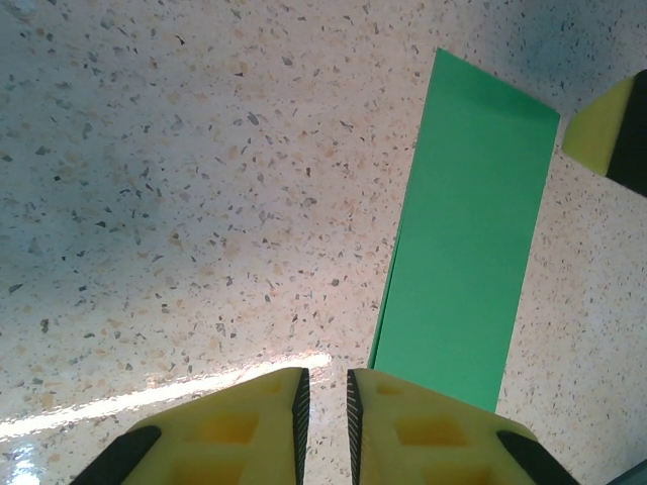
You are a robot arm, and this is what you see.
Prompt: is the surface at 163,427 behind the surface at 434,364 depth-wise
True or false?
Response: False

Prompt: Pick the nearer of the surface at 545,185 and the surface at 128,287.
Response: The surface at 128,287

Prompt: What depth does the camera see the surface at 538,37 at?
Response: 21.4 cm

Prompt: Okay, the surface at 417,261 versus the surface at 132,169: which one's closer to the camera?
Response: The surface at 132,169

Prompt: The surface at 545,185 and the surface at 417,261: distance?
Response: 10.4 cm

